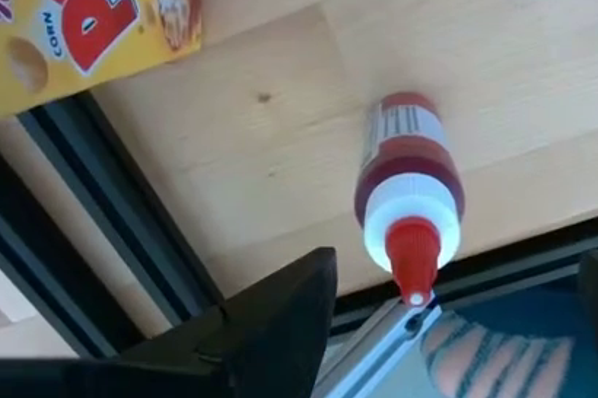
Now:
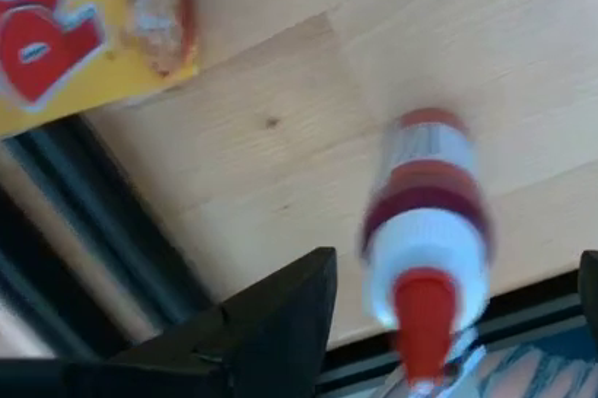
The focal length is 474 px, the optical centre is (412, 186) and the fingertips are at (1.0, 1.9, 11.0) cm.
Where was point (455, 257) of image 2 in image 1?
[439, 210]
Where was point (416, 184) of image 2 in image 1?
[404, 153]
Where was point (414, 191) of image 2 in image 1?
[404, 159]
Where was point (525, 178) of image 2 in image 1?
[487, 157]
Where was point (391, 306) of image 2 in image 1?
[385, 247]
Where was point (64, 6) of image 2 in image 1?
out of view
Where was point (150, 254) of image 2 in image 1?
[144, 214]
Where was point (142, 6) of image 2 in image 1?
out of view
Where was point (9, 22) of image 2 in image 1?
out of view
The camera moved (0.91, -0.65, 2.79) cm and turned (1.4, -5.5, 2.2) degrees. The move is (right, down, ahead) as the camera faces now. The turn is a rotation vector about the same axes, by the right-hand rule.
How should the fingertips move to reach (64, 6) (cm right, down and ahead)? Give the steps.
In image 1: out of view, so can't triangulate
Depth by eye ~ 11.1 cm
Right of the camera ~ -8.3 cm
Down from the camera ~ -4.3 cm
From the fingertips = (right, down, depth) - fingertips = (-8.3, -4.3, 11.1) - (1.0, 1.9, 11.0) = (-9.3, -6.2, 0.1) cm
Between the fingers? no
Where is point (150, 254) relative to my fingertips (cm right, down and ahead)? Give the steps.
In image 1: (144, 214)
Lens distortion: small
With the camera's turn undone = (144, 214) rotated by (-1.4, 5.5, -2.2) degrees = (202, 233)
Parallax in x = 202 - 150 = 52 px
Pixels from centre = 202 - 412 = -210 px
Depth = (focal length * move right - pixels from centre * move ahead) / parallax = (474 * 0.91 - (-210) * 2.79) / 52 = (431.34 - (-585.9)) / 52 = 1017.24 / 52 = 19.6 cm
Right of the camera = (x - centre x) * depth / focal length = (150 - 412) * 19.6 / 474 = -10.8 cm
Down from the camera = (y - centre y) * depth / focal length = (254 - 186) * 19.6 / 474 = 2.8 cm
From the fingertips = (right, down, depth) - fingertips = (-10.8, 2.8, 19.6) - (1.0, 1.9, 11.0) = (-11.8, 0.9, 8.6) cm
Between the fingers? no
